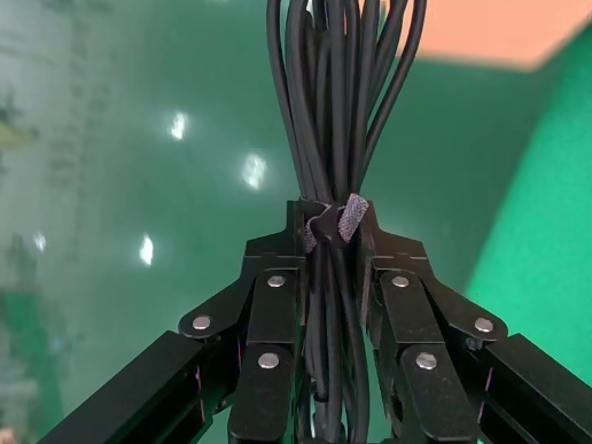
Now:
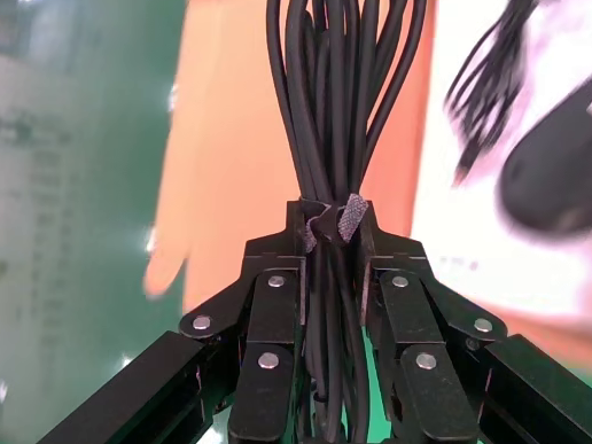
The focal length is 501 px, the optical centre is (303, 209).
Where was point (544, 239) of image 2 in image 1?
out of view
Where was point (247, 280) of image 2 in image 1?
on the gripper
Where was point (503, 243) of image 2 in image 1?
out of view
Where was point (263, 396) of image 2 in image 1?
on the gripper
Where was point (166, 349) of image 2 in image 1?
on the gripper
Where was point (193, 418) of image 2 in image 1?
on the gripper
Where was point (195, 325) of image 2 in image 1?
on the gripper
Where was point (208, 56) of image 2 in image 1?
out of view
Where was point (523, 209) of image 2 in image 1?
out of view
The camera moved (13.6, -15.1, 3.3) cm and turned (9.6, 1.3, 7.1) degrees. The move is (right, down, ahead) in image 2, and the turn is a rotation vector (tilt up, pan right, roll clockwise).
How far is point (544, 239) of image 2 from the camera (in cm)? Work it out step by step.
Same point in image 1: out of view, so can't triangulate
Estimated depth ≈ 26.5 cm
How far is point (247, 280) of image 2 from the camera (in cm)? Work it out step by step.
Same point in image 1: it moves with the camera, so can't triangulate
Estimated depth ≈ 12.5 cm
